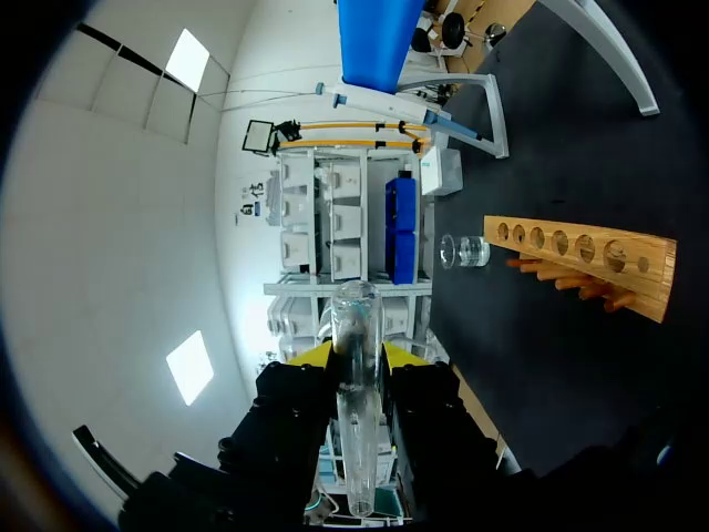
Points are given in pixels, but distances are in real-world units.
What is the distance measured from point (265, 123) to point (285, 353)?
204.4cm

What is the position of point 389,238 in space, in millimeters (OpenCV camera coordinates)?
(293, -192, 2261)

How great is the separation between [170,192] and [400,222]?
80.87 inches

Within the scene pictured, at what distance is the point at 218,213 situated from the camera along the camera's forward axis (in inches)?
91.58

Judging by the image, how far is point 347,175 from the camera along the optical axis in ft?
5.597

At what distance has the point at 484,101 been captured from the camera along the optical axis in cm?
33.0

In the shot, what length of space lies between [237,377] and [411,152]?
11.228 feet

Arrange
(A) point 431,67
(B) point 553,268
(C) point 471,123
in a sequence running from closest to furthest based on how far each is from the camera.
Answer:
(B) point 553,268
(C) point 471,123
(A) point 431,67

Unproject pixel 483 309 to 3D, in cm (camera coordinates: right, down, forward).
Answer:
(24.9, 10.3, 41.4)

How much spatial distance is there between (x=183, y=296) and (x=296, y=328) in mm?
1194

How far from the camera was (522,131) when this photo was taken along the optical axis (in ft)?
0.822

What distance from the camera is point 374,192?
2.300 meters

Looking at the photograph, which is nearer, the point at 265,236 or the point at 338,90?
the point at 338,90

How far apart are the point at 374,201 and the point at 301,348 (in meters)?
1.607

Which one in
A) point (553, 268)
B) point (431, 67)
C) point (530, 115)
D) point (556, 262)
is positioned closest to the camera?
point (556, 262)

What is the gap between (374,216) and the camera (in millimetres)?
2348

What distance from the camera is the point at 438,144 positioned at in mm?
487

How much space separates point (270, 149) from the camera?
1510mm

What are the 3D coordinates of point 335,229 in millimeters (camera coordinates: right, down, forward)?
(-181, -215, 1748)

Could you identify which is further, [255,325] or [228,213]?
[255,325]

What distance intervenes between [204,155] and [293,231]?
1.414m

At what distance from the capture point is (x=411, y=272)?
6.061 ft

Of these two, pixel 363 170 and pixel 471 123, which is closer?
pixel 471 123
